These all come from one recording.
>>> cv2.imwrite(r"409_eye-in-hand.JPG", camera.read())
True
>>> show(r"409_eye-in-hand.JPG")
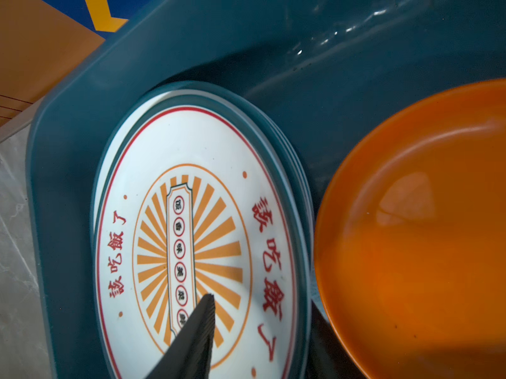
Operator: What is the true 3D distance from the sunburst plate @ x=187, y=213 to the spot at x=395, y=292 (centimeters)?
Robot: 12.5 centimeters
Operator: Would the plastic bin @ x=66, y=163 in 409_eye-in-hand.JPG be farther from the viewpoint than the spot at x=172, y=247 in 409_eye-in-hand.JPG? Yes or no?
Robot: Yes
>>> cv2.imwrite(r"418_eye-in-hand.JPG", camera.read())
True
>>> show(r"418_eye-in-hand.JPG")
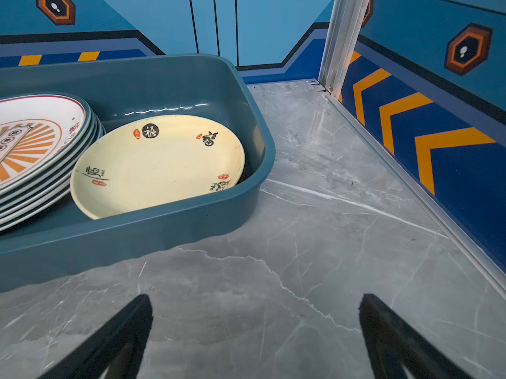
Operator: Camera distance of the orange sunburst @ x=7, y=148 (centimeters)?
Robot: 21.0 centimeters
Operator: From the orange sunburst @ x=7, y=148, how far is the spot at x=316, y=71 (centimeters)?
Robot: 49.2 centimeters
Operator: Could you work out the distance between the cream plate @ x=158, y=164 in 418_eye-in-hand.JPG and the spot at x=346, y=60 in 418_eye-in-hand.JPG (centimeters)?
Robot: 39.8 centimeters
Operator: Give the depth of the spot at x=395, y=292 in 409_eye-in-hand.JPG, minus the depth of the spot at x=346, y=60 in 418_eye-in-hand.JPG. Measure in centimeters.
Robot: -29.3 centimeters
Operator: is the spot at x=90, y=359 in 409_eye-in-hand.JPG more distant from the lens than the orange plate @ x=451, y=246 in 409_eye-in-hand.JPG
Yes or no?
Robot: Yes
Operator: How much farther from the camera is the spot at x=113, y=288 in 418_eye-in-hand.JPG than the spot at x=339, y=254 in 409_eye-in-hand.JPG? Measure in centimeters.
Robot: 5.2 centimeters
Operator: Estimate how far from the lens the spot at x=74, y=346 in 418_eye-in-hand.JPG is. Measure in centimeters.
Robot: 14.7 centimeters
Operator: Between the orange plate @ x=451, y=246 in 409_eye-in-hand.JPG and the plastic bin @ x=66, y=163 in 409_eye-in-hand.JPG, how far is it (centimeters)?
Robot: 26.5 centimeters
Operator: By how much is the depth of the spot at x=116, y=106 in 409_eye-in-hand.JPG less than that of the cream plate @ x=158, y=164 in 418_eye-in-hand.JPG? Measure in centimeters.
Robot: 6.5 centimeters
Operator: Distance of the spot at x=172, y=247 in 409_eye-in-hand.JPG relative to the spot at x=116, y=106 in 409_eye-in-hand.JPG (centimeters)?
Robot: 11.0 centimeters
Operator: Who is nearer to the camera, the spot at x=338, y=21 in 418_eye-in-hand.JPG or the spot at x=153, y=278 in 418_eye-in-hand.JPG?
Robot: The spot at x=153, y=278 in 418_eye-in-hand.JPG
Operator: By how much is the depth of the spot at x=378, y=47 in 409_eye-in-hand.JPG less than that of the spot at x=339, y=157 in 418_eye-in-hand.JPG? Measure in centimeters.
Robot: 15.1 centimeters
